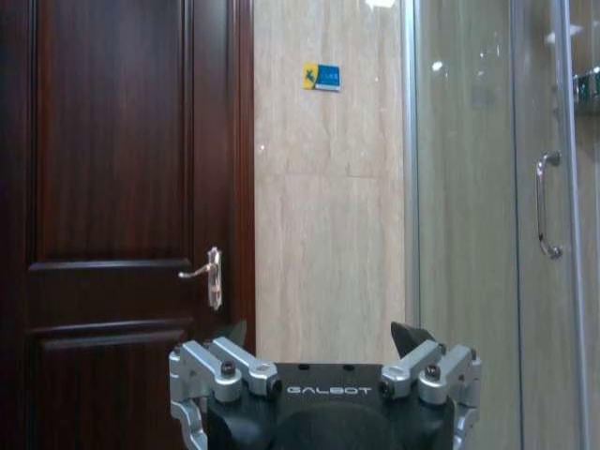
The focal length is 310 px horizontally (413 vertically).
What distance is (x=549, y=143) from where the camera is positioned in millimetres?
618

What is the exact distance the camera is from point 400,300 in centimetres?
100.7

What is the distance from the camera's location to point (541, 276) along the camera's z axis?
61.8 centimetres

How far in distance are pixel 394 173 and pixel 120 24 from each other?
0.936 m

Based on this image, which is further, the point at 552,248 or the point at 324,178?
the point at 324,178

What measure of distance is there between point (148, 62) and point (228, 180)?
37.1 cm

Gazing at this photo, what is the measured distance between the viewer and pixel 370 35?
3.351 ft

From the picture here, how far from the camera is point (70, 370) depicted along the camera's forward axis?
87.9 cm

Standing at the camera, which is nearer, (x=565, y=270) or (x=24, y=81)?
(x=565, y=270)

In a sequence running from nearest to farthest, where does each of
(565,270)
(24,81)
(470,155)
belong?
(565,270), (470,155), (24,81)

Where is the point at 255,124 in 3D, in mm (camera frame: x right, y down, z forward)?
(-147, -235, 928)

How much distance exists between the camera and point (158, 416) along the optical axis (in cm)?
92.9

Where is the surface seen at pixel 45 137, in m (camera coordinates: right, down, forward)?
(-0.752, -0.196, 0.883)

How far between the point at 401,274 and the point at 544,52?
0.570 metres

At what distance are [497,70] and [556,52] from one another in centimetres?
11.8

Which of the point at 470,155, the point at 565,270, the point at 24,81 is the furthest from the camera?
the point at 24,81

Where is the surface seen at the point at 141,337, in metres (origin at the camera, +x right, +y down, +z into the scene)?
(-0.496, 0.253, 0.924)

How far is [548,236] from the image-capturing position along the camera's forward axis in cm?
60.6

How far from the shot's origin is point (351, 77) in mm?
1001

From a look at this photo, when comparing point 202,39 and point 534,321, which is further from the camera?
point 202,39

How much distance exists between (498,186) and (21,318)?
1286mm

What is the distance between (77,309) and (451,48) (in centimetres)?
124.1

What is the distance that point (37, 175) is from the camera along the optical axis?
87.5cm
